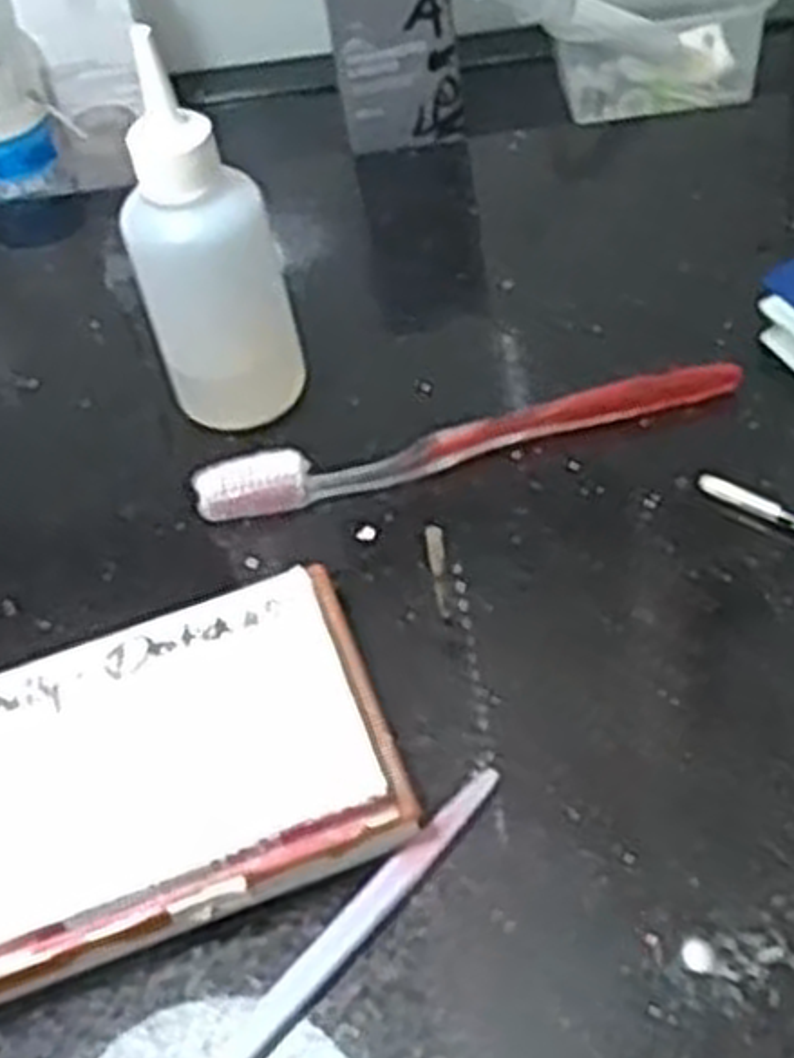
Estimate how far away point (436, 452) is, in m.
0.488
